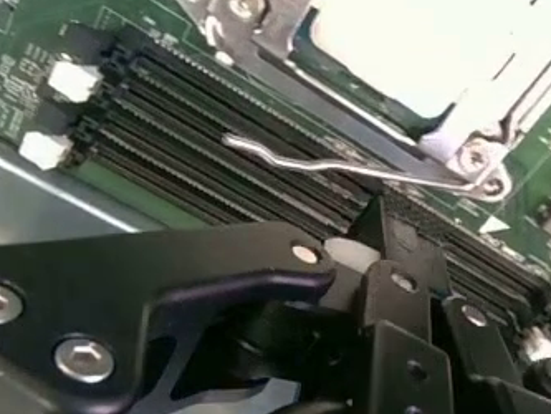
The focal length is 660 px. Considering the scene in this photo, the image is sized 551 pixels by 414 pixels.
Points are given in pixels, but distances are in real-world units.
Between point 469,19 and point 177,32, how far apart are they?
72 millimetres

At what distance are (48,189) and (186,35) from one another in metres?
0.057

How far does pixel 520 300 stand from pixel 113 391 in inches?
6.10

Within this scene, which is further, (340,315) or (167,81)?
(167,81)

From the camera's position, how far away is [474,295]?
0.197m

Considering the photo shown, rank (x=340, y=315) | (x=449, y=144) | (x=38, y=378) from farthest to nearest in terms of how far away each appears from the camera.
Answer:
(x=449, y=144) → (x=340, y=315) → (x=38, y=378)

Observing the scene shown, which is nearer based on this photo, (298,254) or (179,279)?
(179,279)

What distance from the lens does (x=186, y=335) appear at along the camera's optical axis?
9.7 cm

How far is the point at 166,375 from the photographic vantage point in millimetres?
98

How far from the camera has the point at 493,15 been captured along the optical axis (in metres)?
0.154

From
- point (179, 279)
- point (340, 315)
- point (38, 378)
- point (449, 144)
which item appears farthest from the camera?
point (449, 144)

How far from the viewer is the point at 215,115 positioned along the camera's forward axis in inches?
7.02

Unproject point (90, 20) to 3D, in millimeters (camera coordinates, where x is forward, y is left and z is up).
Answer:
(173, 45, 46)

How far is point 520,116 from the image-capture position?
166mm

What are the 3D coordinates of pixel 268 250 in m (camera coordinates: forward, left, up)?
(0.112, 0.001, -0.008)

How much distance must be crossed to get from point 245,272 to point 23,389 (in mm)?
41

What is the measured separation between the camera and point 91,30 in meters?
0.158

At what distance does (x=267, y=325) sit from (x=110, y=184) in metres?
0.097

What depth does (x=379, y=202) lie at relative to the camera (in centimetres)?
15.8

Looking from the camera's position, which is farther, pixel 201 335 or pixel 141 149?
pixel 141 149

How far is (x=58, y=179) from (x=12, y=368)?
12.8 cm

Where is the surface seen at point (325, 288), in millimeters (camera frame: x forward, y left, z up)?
(114, -9, -14)

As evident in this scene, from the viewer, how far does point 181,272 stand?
9.6 centimetres
